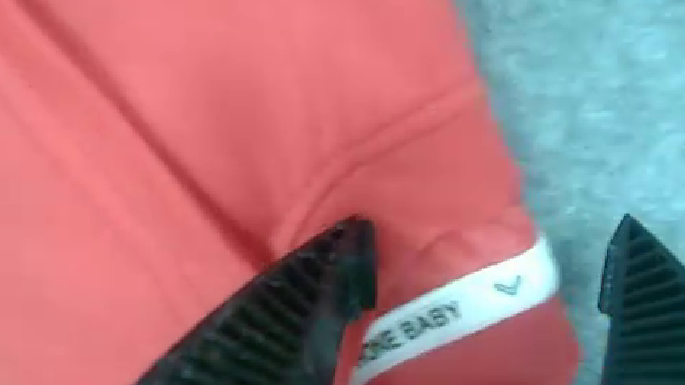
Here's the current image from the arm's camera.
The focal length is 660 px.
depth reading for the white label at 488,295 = 12.7 centimeters
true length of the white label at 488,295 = 4.4 centimeters
